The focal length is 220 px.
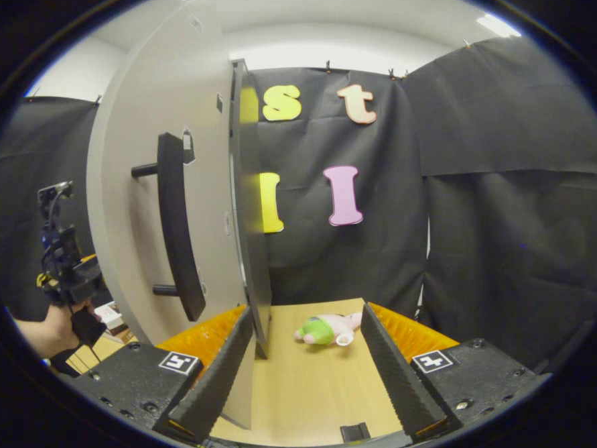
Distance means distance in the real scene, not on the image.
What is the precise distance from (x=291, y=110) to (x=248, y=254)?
98.0cm

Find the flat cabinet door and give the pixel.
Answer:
(161, 180)

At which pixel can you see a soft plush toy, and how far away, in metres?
(325,329), 0.511 metres

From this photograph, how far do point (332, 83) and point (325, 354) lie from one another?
1511 mm

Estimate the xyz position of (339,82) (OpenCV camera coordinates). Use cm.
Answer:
(24.7, -99.5, 104.1)

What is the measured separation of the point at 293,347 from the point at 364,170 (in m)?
0.91

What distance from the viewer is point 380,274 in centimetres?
98.7

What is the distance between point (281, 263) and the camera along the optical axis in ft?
3.12

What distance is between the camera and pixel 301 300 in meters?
0.97

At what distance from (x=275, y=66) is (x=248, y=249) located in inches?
54.68

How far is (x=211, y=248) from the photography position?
28.2 cm

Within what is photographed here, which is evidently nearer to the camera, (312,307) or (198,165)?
(198,165)

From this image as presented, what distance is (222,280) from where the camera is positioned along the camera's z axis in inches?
12.18

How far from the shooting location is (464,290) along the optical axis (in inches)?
27.75

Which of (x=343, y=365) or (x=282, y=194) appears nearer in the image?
(x=343, y=365)

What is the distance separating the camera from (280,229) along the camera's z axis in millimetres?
940

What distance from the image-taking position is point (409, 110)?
99.6cm

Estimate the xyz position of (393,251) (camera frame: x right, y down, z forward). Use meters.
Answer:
(0.474, 0.157, 0.989)

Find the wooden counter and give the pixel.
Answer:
(309, 395)

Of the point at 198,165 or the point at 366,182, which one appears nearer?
the point at 198,165
